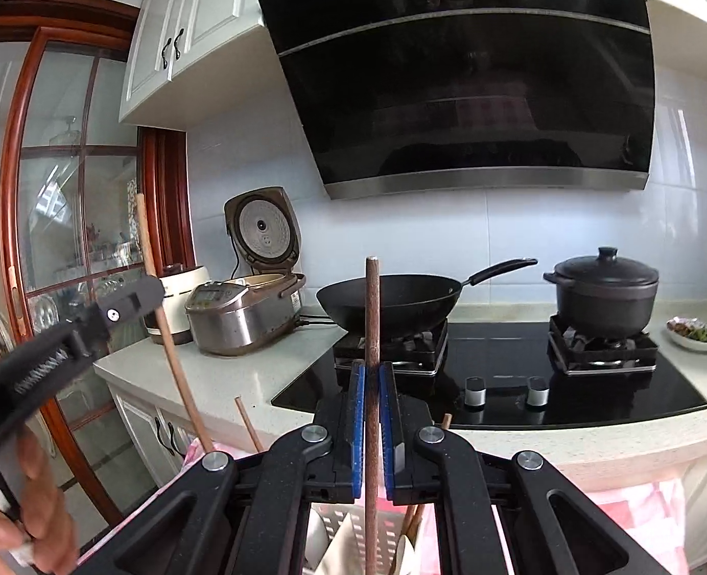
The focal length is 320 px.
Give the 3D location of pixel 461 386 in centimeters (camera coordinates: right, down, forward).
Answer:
(18.8, 17.3, 51.3)

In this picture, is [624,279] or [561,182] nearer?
[624,279]

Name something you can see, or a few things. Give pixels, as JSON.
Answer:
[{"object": "red-checked tablecloth", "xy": [639, 520]}]

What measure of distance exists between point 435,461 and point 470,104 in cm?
72.6

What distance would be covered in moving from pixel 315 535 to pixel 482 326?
2.195ft

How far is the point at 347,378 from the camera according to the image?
0.592 meters

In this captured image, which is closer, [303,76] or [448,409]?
[448,409]

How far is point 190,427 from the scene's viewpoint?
588 millimetres

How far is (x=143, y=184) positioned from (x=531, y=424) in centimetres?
150.7

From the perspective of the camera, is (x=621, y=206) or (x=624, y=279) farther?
(x=621, y=206)

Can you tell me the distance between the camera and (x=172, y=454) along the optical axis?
0.686m

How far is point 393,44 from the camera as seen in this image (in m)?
0.534

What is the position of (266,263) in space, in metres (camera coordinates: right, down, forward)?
(-0.288, -0.080, 1.015)

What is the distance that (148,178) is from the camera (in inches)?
43.19

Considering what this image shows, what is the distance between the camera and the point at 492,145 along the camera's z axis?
25.02 inches

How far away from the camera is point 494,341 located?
66.9 cm

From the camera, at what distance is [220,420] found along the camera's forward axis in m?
0.497

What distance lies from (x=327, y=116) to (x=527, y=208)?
58.5 cm
